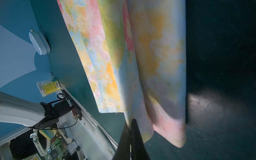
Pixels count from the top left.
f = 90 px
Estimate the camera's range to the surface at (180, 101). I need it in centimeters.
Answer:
About 9.7cm
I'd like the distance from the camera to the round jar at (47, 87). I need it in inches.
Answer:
About 19.4in
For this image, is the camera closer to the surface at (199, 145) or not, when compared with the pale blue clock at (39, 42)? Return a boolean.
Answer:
True
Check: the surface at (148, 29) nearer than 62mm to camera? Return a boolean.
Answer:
False
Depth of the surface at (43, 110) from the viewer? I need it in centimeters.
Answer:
About 37.0cm
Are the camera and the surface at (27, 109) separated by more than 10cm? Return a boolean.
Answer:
True
